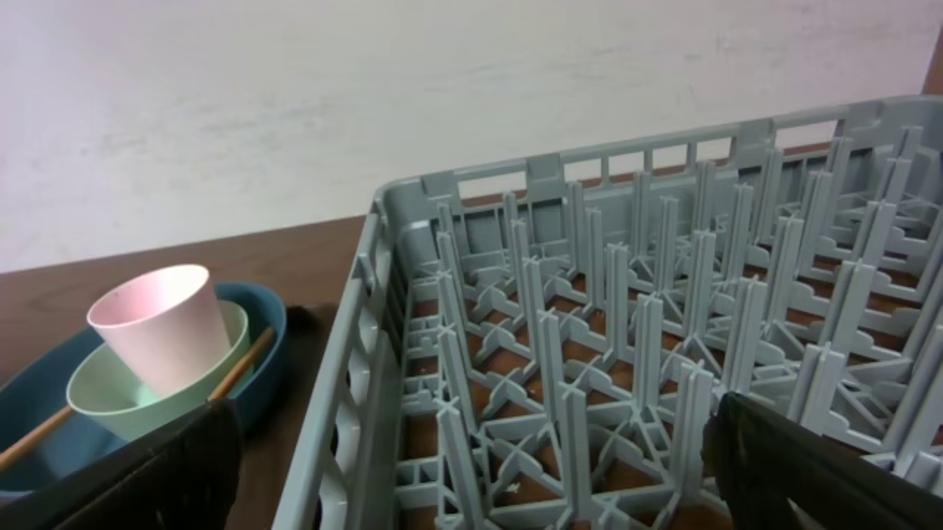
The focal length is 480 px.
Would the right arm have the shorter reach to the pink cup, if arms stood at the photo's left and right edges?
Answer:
no
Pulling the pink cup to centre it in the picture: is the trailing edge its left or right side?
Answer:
left
